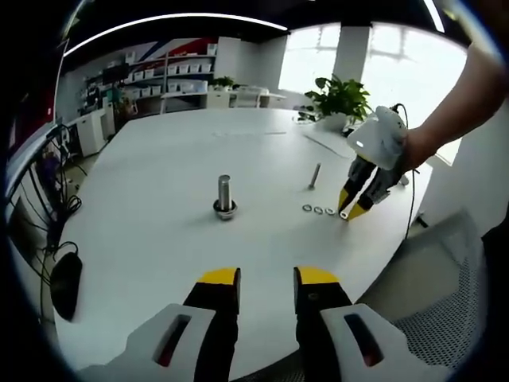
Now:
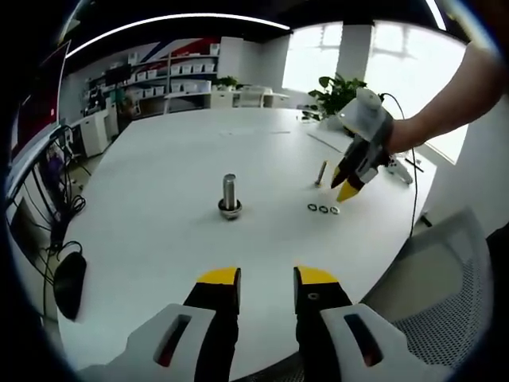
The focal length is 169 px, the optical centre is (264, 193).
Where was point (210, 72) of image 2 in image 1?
[207, 72]
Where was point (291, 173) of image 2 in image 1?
[286, 174]
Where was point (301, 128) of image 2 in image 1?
[297, 129]
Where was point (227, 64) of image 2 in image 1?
[223, 64]
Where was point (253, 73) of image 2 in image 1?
[249, 73]
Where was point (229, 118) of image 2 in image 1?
[225, 118]
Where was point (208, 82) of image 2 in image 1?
[205, 82]
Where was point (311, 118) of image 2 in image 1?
[307, 119]
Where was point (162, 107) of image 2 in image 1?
[159, 106]
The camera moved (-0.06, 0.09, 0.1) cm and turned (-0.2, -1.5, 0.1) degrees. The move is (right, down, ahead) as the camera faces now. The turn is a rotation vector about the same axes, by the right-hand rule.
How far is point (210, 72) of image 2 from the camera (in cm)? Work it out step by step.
Same point in image 1: (207, 72)
Lens distortion: too large to triangulate
Depth by eye ≈ 374.7 cm
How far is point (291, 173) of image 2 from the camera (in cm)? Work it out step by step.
Same point in image 1: (286, 174)
Lens distortion: small
With the camera's turn undone = (286, 174) rotated by (0.2, 1.5, -0.1) degrees = (290, 173)
Disparity in x = 290 − 291 = -1 px, too small to triangulate
Depth by eye ≈ 39.3 cm
